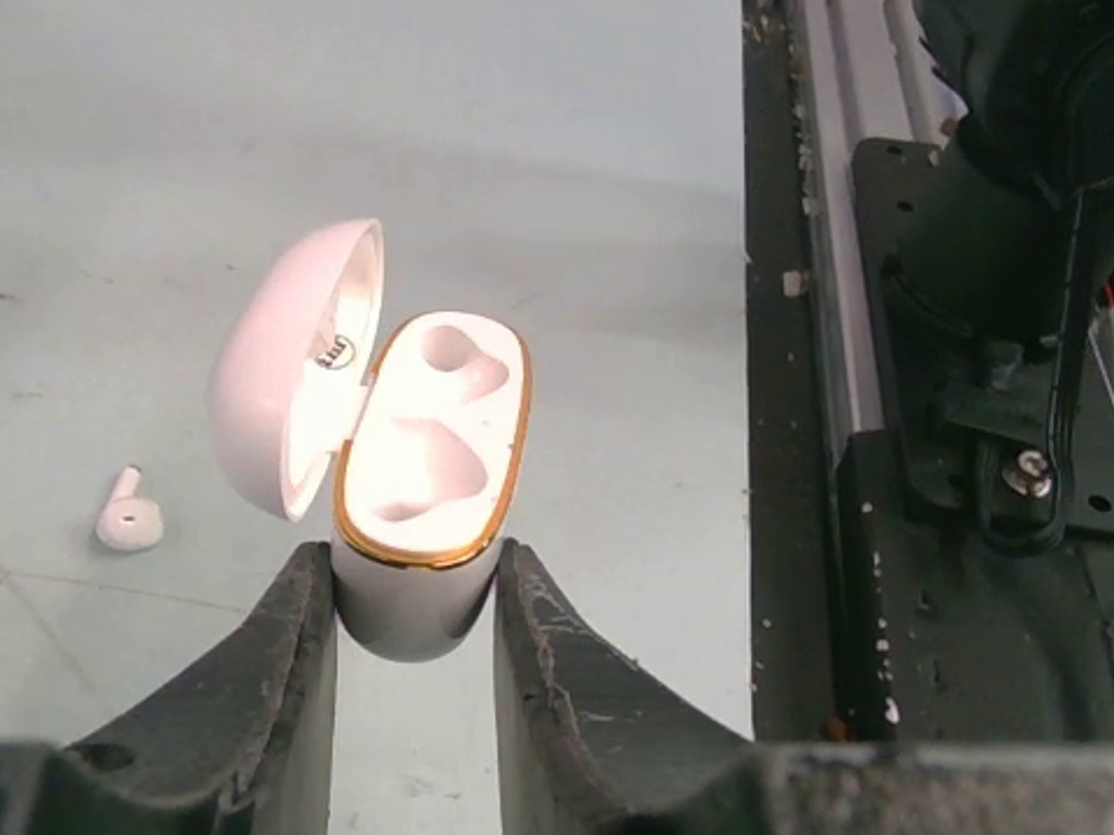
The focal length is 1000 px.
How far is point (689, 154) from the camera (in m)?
0.428
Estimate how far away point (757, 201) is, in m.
0.419
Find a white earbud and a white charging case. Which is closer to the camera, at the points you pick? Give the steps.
White earbud: at (129, 522), depth ≈ 28.9 cm
White charging case: at (410, 405), depth ≈ 13.8 cm
Compare the depths: 13.8 < 28.9
Closer: white charging case
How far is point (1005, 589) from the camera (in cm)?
27.8
